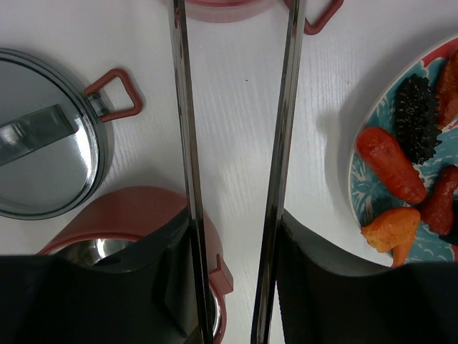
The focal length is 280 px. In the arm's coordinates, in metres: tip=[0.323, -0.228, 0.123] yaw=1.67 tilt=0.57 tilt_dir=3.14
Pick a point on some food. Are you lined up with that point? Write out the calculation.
Food: at (377, 147)
Spot straight below the gripper: (228, 157)
Gap right in the picture ≈ 0.106 m
Gap up in the picture ≈ 0.019 m
Picture right, in the arm's axes = (cos(yaw), sin(yaw)) = (cos(1.67), sin(1.67)) = (-0.099, 0.995)
Picture up, in the arm's axes = (-sin(yaw), cos(yaw)) = (-0.995, -0.099)
Move = gap right · picture right + gap up · picture up = 0.106 · (-0.099, 0.995) + 0.019 · (-0.995, -0.099) = (-0.029, 0.104) m
New position = tip + move = (0.323, -0.228) + (-0.029, 0.104) = (0.294, -0.124) m
Distance to move = √((-0.029)² + 0.104²) = 0.108 m
Lined up (within 0.02 m)? 0.108 ≥ 0.02, so no
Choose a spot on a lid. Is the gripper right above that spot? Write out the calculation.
Lid: at (53, 145)
Spot straight below the gripper: (228, 157)
Gap right in the picture ≈ -0.144 m
Gap up in the picture ≈ 0.018 m
Picture right, in the arm's axes = (cos(yaw), sin(yaw)) = (cos(1.67), sin(1.67)) = (-0.099, 0.995)
Picture up, in the arm's axes = (-sin(yaw), cos(yaw)) = (-0.995, -0.099)
Move = gap right · picture right + gap up · picture up = -0.144 · (-0.099, 0.995) + 0.018 · (-0.995, -0.099) = (-0.004, -0.145) m
New position = tip + move = (0.323, -0.228) + (-0.004, -0.145) = (0.319, -0.373) m
Distance to move = √((-0.004)² + (-0.145)²) = 0.145 m
Lined up (within 0.02 m)? 0.145 ≥ 0.02, so no
